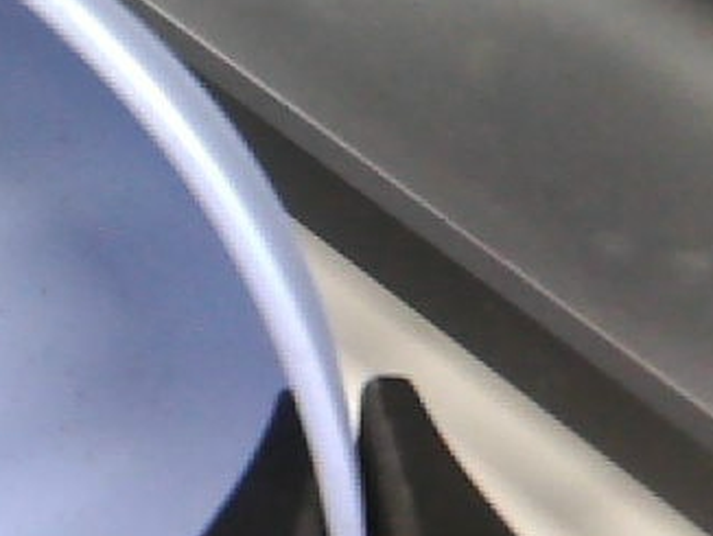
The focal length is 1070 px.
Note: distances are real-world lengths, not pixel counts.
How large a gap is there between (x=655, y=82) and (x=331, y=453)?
0.17m

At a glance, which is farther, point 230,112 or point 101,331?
point 230,112

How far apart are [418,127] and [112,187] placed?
10.0cm

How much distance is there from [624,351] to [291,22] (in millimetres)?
102

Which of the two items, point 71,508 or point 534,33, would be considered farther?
point 534,33

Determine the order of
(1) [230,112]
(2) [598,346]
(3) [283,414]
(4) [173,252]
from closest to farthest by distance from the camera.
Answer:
(3) [283,414], (4) [173,252], (2) [598,346], (1) [230,112]

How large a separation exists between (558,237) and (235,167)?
12.2 cm

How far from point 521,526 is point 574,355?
0.10 m

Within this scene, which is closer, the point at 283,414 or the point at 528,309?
the point at 283,414

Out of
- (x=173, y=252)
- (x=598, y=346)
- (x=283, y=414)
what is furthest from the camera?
(x=598, y=346)

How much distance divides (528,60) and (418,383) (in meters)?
0.12

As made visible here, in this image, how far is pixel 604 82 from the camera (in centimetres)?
23.5

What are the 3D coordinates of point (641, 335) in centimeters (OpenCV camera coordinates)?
(5.8, 1.4, 22.2)

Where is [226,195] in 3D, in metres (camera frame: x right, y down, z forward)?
(-0.014, -0.008, 0.114)

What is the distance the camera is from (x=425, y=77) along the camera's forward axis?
0.24 m

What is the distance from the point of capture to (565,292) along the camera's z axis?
0.23 m

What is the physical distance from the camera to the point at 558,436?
0.31m

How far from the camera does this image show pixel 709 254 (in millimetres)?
226

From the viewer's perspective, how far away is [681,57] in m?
0.23

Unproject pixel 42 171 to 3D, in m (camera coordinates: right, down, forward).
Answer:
(-0.045, -0.014, 0.153)

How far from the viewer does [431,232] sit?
0.760ft

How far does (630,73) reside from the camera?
0.771 feet

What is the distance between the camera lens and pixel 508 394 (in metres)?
0.31
